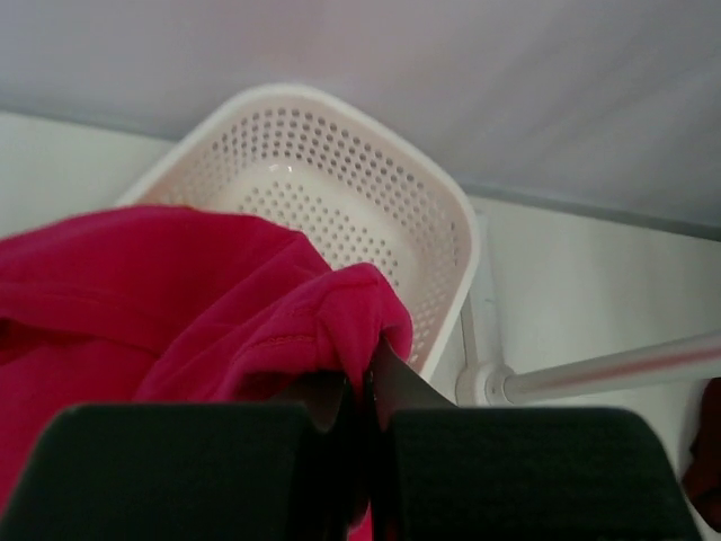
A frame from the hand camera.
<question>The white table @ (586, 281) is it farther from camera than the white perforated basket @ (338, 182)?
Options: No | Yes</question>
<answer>Yes</answer>
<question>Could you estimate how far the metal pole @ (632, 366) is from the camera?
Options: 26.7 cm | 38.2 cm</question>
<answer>26.7 cm</answer>
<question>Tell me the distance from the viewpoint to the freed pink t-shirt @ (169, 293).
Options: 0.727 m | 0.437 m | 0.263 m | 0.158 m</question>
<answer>0.263 m</answer>
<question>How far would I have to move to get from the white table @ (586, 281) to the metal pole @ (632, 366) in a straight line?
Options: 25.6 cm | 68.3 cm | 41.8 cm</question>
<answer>25.6 cm</answer>
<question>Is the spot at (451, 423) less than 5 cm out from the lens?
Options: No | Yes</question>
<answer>Yes</answer>
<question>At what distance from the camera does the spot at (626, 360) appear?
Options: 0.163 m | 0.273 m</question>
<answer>0.273 m</answer>
